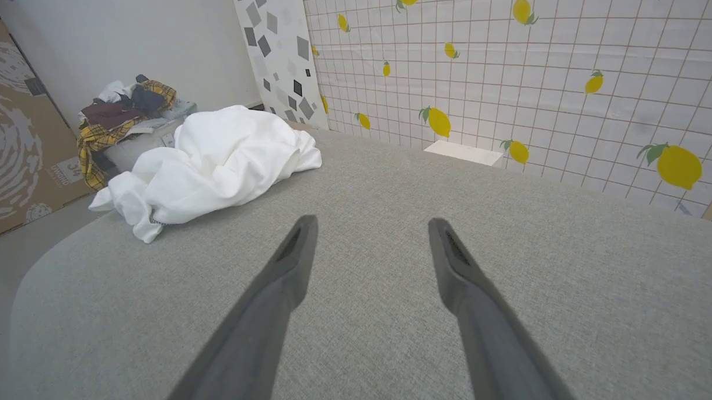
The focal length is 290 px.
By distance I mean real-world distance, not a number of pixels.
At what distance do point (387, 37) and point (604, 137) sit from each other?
665mm

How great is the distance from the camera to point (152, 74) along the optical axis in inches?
62.72

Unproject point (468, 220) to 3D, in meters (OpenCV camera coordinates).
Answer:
(0.107, 0.019, 0.271)

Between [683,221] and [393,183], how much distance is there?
10.78 inches

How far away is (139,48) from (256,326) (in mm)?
2014

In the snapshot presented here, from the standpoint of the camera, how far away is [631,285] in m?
0.191

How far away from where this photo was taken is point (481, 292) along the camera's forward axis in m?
0.077

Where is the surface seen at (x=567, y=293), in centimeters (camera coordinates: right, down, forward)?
(14.6, 6.5, 19.3)

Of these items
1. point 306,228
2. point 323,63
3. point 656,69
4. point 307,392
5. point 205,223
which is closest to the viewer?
point 306,228

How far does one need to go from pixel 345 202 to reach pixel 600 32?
672mm

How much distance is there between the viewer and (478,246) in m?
0.241

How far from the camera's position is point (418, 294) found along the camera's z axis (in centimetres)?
21.0

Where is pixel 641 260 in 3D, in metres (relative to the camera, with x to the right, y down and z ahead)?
(0.219, 0.046, 0.209)

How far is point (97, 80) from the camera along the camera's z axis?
144.0 centimetres

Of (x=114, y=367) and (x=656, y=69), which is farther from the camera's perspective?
(x=656, y=69)

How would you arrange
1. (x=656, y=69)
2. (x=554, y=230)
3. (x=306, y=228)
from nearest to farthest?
(x=306, y=228) → (x=554, y=230) → (x=656, y=69)

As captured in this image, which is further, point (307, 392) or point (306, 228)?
point (307, 392)

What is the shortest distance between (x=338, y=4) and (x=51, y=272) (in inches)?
40.94

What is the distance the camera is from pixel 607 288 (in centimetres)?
19.3

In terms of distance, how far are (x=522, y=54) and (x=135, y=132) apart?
1.431 m

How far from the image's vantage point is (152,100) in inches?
47.70

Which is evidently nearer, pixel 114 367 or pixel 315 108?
pixel 114 367

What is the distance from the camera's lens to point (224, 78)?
185.1 cm
